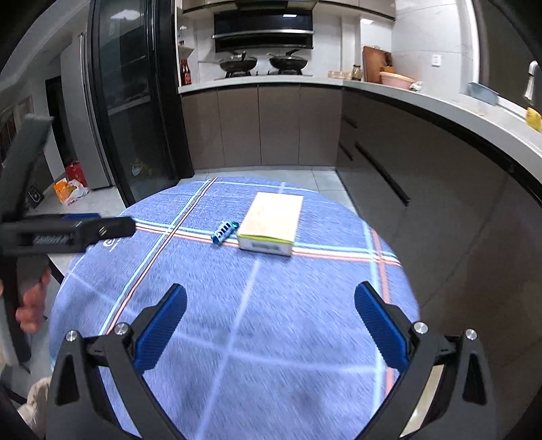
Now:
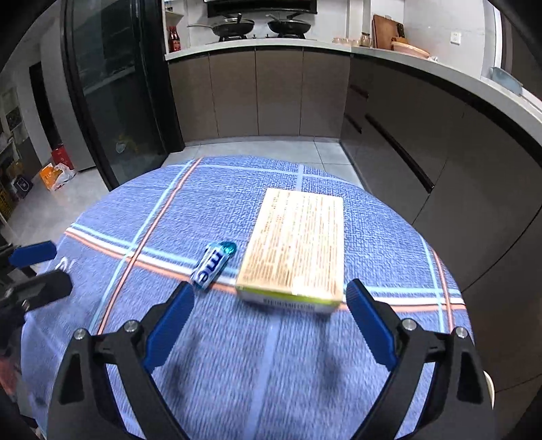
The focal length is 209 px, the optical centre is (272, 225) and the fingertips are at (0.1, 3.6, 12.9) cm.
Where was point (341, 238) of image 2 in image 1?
[297, 214]
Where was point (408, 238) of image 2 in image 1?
[351, 221]
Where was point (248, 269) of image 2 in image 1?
[244, 225]
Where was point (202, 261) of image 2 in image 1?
[218, 228]
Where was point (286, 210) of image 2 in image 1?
[267, 202]
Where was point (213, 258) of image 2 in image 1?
[225, 226]
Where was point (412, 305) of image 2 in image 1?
[347, 256]
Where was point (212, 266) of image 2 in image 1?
[225, 230]
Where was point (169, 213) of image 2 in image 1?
[196, 209]
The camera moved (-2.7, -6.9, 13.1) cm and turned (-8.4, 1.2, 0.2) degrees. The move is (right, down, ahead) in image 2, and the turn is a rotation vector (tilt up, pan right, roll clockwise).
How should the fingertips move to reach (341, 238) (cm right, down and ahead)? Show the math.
Match in image 1: (297, 214)
Lens distortion: small
Without the rotation = (297, 214) rotated by (8.4, -1.2, -0.2) degrees = (293, 183)
Disparity in y = 183 - 238 = -55 px
Pixels from centre = 183 - 225 = -42 px
Depth = (focal length * move down - pixels from centre * move ahead) / disparity = (209 * (-6.9) - (-42) * 13.1) / (-55) = (-1442.1 - (-550.2)) / (-55) = -891.9 / (-55) = 16.2 cm
Right of the camera ≈ 5.6 cm
Down from the camera ≈ 1.0 cm
From the fingertips = (right, down, depth) - fingertips = (5.6, 1.0, 16.2) - (0.1, 3.6, 12.9) = (5.5, -2.6, 3.3) cm
Between the fingers? no
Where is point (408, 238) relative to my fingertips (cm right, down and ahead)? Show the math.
Match in image 1: (351, 221)
Lens distortion: too large to triangulate
Depth by eye ≈ 19.7 cm
Right of the camera ≈ 15.2 cm
Down from the camera ≈ 1.4 cm
From the fingertips = (right, down, depth) - fingertips = (15.2, 1.4, 19.7) - (0.1, 3.6, 12.9) = (15.1, -2.2, 6.8) cm
Between the fingers? no
